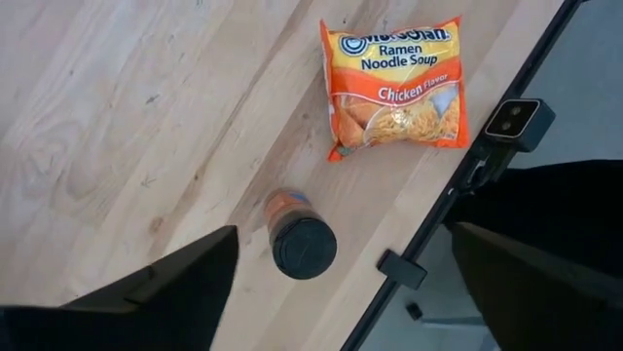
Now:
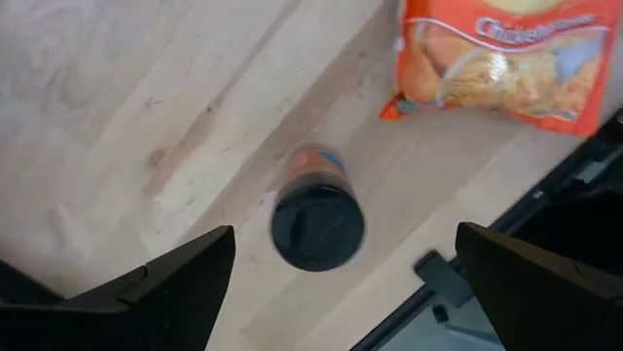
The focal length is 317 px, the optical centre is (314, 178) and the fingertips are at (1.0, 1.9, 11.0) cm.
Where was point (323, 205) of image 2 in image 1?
[306, 231]
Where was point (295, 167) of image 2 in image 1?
[276, 209]
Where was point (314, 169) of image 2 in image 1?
[292, 208]
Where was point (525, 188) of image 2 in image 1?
[441, 188]
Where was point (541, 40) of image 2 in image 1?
[420, 94]
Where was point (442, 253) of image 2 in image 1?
[394, 250]
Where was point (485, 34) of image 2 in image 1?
[385, 98]
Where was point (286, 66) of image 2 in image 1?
[251, 134]
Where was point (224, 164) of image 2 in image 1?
[214, 218]
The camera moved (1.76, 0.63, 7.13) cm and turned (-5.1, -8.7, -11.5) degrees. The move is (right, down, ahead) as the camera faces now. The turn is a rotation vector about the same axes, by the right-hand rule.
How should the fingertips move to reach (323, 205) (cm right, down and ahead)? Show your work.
Match in image 1: (306, 231)
Lens distortion: small
With the camera's turn undone = (306, 231) rotated by (5.1, 8.7, 11.5) degrees = (346, 205)
Disparity in x = 346 - 323 = 23 px
Pixels from centre = 346 - 314 = 32 px
Depth = (focal length × move right - pixels from centre × move ahead) / disparity = (317 × 1.76 - 32 × 7.13) / 23 = (557.92 - 228.16) / 23 = 329.76 / 23 = 14.3 cm
Right of the camera = (x - centre x) × depth / focal length = (323 - 314) × 14.3 / 317 = 0.4 cm
Down from the camera = (y - centre y) × depth / focal length = (205 - 178) × 14.3 / 317 = 1.2 cm
Offset = (right, down, depth) - fingertips = (0.4, 1.2, 14.3) - (1.0, 1.9, 11.0) = (-0.6, -0.7, 3.3) cm
Would the fingertips close on that exact spot? no
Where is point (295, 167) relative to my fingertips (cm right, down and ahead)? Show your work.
Match in image 1: (276, 209)
Lens distortion: small
With the camera's turn undone = (276, 209) rotated by (5.1, 8.7, 11.5) degrees = (322, 177)
Disparity in x = 322 - 295 = 27 px
Pixels from centre = 322 - 314 = 8 px
Depth = (focal length × move right - pixels from centre × move ahead) / disparity = (317 × 1.76 - 8 × 7.13) / 27 = (557.92 - 57.04) / 27 = 500.88 / 27 = 18.6 cm
Right of the camera = (x - centre x) × depth / focal length = (295 - 314) × 18.6 / 317 = -1.1 cm
Down from the camera = (y - centre y) × depth / focal length = (167 - 178) × 18.6 / 317 = -0.6 cm
Offset = (right, down, depth) - fingertips = (-1.1, -0.6, 18.6) - (1.0, 1.9, 11.0) = (-2.1, -2.5, 7.6) cm
Would the fingertips close on that exact spot? no
